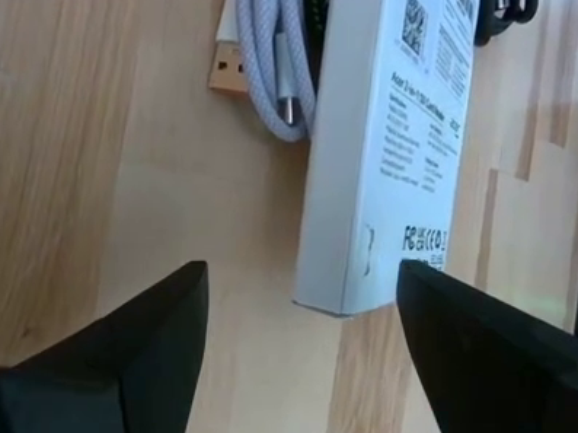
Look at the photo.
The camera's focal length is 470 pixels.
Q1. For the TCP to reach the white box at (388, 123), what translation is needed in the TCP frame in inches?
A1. 0.8 inches right, 1.3 inches up, 0.8 inches forward.

